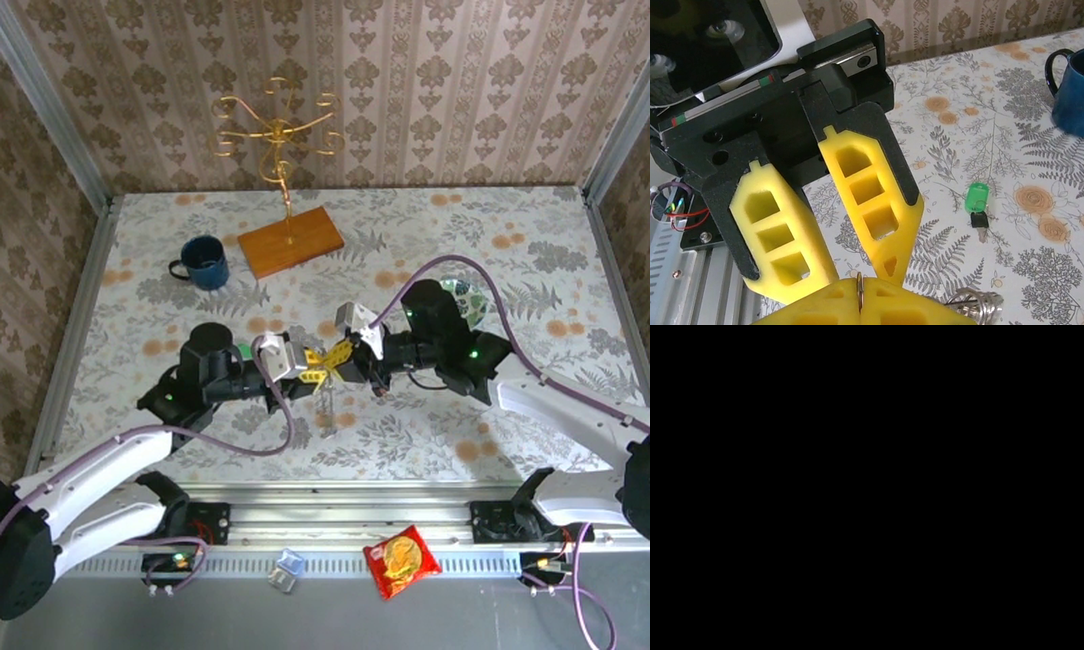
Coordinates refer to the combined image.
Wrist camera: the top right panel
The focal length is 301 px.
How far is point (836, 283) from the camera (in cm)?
8.5
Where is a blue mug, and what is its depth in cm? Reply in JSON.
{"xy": [1078, 88], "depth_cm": 35.5}
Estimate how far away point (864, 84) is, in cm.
14.1
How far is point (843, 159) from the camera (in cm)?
10.9
